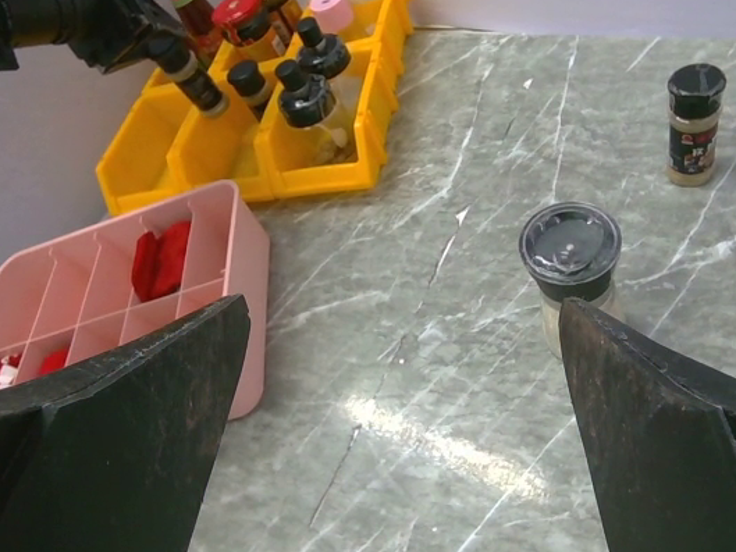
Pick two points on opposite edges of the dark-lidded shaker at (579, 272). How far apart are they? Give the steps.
Physical span ≈ 4.9 cm
Edges: (538, 286), (617, 260)
Apparent span = √((617 − 538)² + (286 − 260)²) = 83 px
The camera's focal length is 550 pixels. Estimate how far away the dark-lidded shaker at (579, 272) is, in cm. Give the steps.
Distance = focal length × physical span ÷ apparent span = 550 × 4.9 ÷ 83 = 32.5 cm
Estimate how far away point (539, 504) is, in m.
0.380
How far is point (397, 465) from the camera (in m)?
0.427
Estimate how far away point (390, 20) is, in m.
0.686
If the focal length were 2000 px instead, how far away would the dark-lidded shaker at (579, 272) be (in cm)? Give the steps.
Distance = focal length × physical span ÷ apparent span = 2000 × 4.9 ÷ 83 = 118.1 cm
